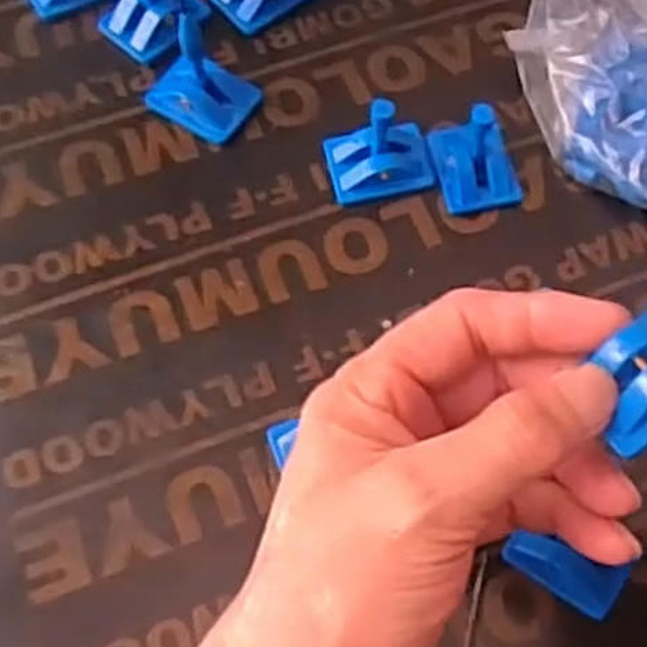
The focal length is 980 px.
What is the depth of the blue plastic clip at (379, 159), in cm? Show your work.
Endpoints: (325, 166), (424, 137)
True span: about 4.5 cm
Apparent span = sqrt((424 - 325)^2 + (166 - 137)^2) = 103 px
Distance from the camera = focal length * true span / apparent span = 980 * 4.5 / 103 = 42.8 cm
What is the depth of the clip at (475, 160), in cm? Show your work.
Endpoints: (474, 105), (509, 208)
True span: about 4.8 cm
Apparent span = sqrt((509 - 474)^2 + (208 - 105)^2) = 109 px
Distance from the camera = focal length * true span / apparent span = 980 * 4.8 / 109 = 43.2 cm
